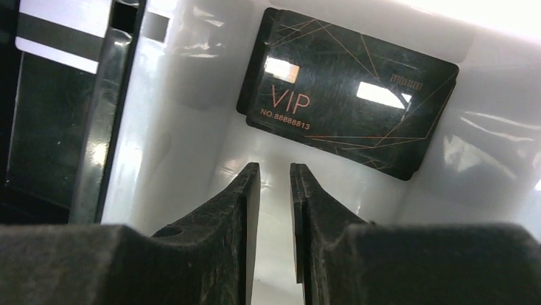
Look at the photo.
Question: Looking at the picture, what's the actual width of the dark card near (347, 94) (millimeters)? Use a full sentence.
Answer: The real-world width of the dark card near (347, 94) is close to 56 mm.

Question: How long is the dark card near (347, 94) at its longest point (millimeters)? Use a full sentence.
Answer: The true length of the dark card near (347, 94), not its pixel size, is 90 mm.

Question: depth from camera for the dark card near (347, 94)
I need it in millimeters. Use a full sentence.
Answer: The distance between the camera and the dark card near (347, 94) comes out to 149 mm.

